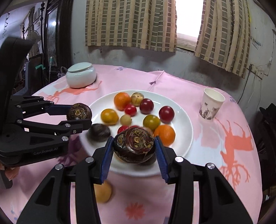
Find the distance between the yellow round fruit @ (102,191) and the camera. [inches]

About 4.9 inches

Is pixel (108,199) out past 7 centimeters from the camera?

Yes

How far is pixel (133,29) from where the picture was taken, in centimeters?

About 70.4 centimeters

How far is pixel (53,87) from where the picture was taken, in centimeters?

About 38.7 centimeters

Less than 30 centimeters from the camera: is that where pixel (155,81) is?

No

